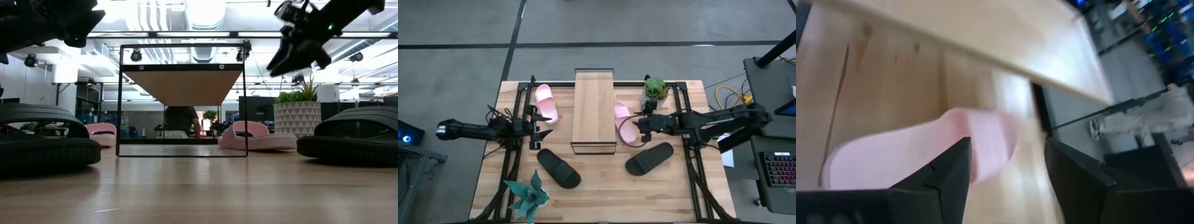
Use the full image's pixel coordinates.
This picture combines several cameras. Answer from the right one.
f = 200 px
I need to move sideways to line up with the pink slide located at 914,155, and the move is 4.2 inches left.
In my own camera frame, to point at the pink slide located at 914,155 I have to go down.
The pink slide located at 914,155 lies ahead of the gripper tips, along the gripper axis, by 4.6 inches.
